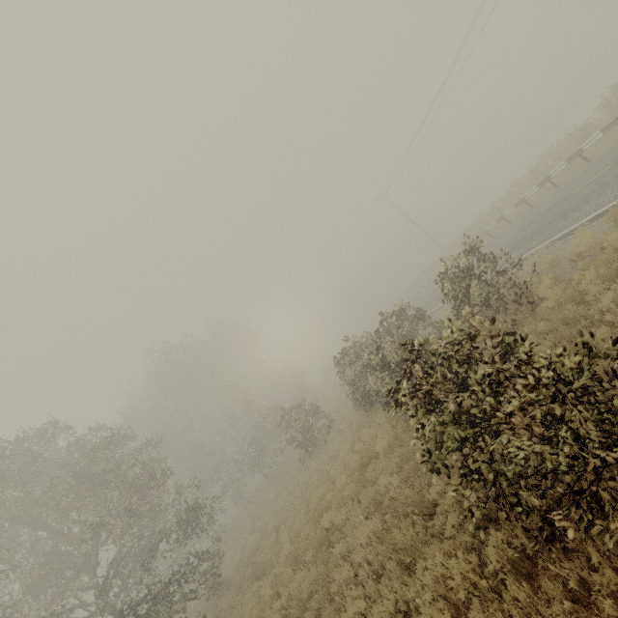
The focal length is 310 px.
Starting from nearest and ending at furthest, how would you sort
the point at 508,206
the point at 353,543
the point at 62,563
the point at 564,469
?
the point at 564,469, the point at 353,543, the point at 62,563, the point at 508,206

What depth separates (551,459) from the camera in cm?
317

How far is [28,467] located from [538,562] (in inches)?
679

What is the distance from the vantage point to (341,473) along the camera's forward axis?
12766mm

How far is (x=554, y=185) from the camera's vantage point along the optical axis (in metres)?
18.0

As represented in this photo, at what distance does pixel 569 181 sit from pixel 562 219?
19.7 ft

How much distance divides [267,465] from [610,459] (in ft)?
89.1

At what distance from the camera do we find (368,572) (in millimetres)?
6656

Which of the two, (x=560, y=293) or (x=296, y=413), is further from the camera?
(x=296, y=413)

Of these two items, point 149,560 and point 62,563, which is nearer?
point 149,560

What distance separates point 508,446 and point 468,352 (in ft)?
6.40

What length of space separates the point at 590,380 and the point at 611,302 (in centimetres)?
421

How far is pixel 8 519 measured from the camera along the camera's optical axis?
41.7ft

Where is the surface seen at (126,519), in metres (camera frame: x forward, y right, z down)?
(13.21, -7.82, 9.02)

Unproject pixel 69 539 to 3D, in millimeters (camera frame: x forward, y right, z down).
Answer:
(13391, -10399, 9980)

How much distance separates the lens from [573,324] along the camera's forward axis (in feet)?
22.6

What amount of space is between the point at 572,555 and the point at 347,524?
6875mm

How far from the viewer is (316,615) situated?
23.5 feet

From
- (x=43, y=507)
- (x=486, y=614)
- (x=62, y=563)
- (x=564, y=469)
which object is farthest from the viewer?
(x=62, y=563)

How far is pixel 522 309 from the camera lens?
9.12 m

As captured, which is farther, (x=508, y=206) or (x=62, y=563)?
(x=508, y=206)
